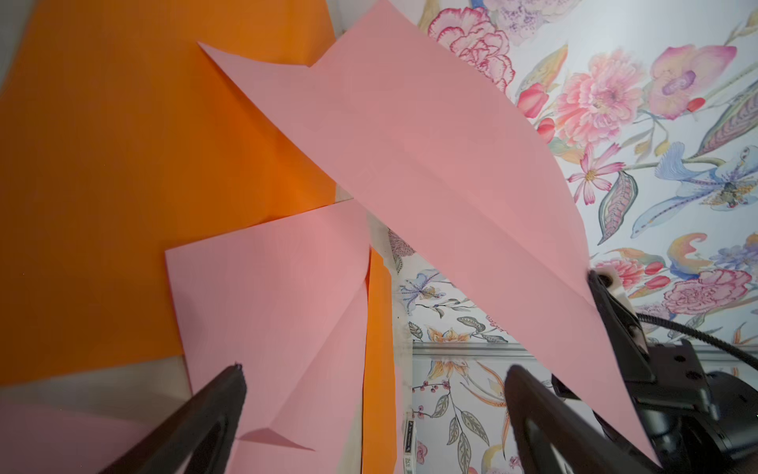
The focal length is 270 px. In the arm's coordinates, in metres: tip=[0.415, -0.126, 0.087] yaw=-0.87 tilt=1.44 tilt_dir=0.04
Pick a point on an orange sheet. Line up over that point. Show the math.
Orange sheet: pixel (146, 162)
Going straight down, the gripper lands at: (203, 379)
Error right in the picture ≈ -0.047 m
Error up in the picture ≈ 0.066 m
Picture right, in the arm's axes = (cos(yaw), sin(yaw)) = (cos(-0.87), sin(-0.87)) = (0.645, -0.764)
Picture up, in the arm's axes = (-sin(yaw), cos(yaw)) = (0.764, 0.645)
Move = error right * picture right + error up * picture up = -0.047 * (0.645, -0.764) + 0.066 * (0.764, 0.645) = (0.020, 0.078) m
New position = tip + move = (0.415, -0.126) + (0.020, 0.078) = (0.435, -0.048) m
Length of the move = sqrt(0.020^2 + 0.078^2) = 0.081 m
Lined up before moving (within 0.02 m)? 0.081 >= 0.02, so no
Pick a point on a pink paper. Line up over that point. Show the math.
Pink paper: pixel (269, 293)
Going straight down, the gripper lands at: (203, 379)
Error right in the picture ≈ 0.034 m
Error up in the picture ≈ 0.040 m
Picture right, in the arm's axes = (cos(yaw), sin(yaw)) = (cos(-0.87), sin(-0.87)) = (0.645, -0.764)
Picture up, in the arm's axes = (-sin(yaw), cos(yaw)) = (0.764, 0.645)
Move = error right * picture right + error up * picture up = 0.034 * (0.645, -0.764) + 0.040 * (0.764, 0.645) = (0.052, 0.000) m
New position = tip + move = (0.415, -0.126) + (0.052, 0.000) = (0.467, -0.126) m
Length of the move = sqrt(0.052^2 + 0.000^2) = 0.052 m
Lined up before moving (within 0.02 m)? 0.052 >= 0.02, so no
